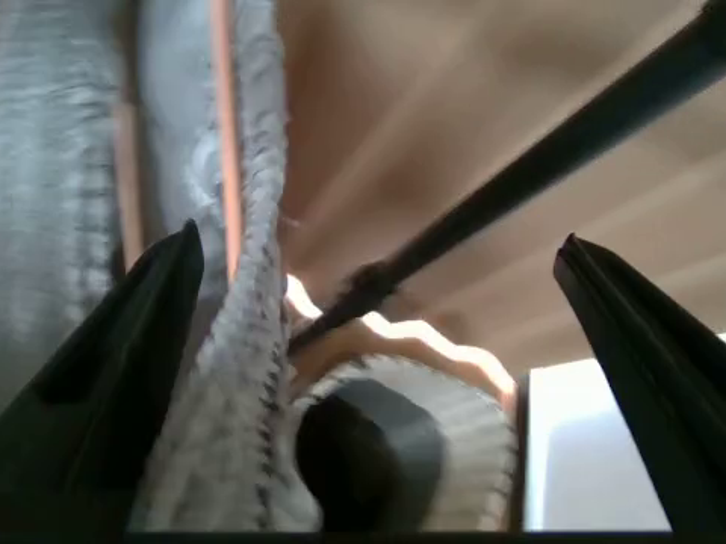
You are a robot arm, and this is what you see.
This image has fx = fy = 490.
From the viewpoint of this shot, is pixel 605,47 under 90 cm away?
Yes.
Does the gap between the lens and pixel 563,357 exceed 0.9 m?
Yes.
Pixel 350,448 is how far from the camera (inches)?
Depth: 40.3 in.
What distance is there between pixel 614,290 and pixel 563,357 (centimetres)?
Approximately 104.1 cm.
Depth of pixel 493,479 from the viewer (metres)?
It's 0.791 m away.
